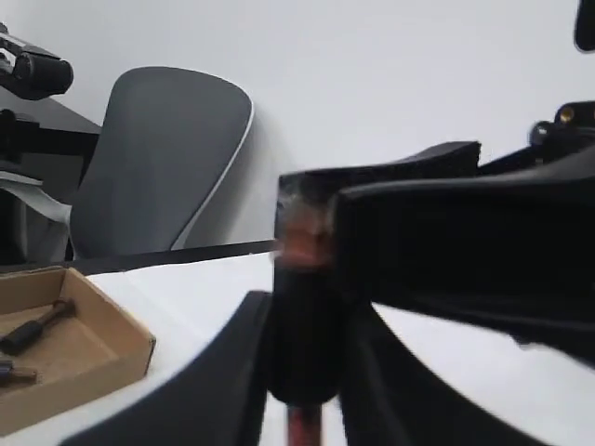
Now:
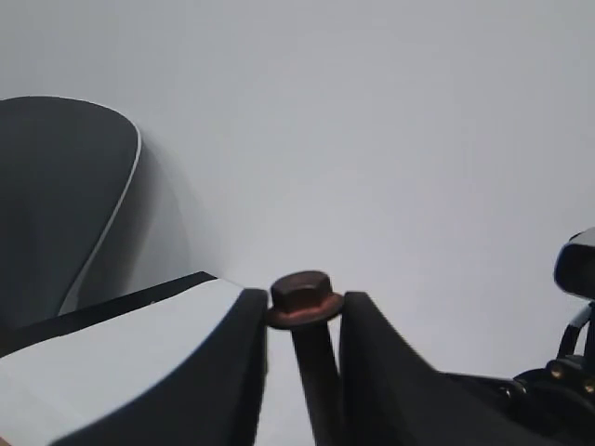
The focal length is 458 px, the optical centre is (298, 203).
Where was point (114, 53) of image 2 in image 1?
[240, 30]
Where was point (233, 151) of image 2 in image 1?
[338, 125]
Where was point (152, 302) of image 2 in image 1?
[251, 253]
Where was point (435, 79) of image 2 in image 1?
[557, 59]
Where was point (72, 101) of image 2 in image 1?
[197, 72]
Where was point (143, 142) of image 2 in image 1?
[255, 113]
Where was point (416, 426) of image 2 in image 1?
on the gripper
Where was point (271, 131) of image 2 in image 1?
[378, 107]
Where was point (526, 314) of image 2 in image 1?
out of view
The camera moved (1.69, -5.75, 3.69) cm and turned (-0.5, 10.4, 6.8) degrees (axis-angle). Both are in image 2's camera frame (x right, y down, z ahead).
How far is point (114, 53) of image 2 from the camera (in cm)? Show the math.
In image 1: (240, 30)
Lens distortion: small
With the camera's turn undone = (240, 30) rotated by (0.5, -10.4, -6.8) degrees = (131, 31)
Disparity in y = 31 − 53 = -22 px
Pixels from centre = 31 − 203 = -172 px
Depth = (focal length × move down − pixels from centre × move ahead) / disparity = (458 × (-5.75) − (-172) × 3.69) / (-22) = (-2633.5 − (-634.68)) / (-22) = -1998.82 / (-22) = 90.9 cm
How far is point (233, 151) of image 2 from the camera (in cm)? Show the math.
In image 1: (338, 125)
Lens distortion: small
With the camera's turn undone = (338, 125) rotated by (0.5, -10.4, -6.8) degrees = (245, 121)
Disparity in y = 121 − 151 = -30 px
Pixels from centre = 121 − 203 = -82 px
Depth = (focal length × move down − pixels from centre × move ahead) / disparity = (458 × (-5.75) − (-82) × 3.69) / (-30) = (-2633.5 − (-302.58)) / (-30) = -2330.92 / (-30) = 77.7 cm
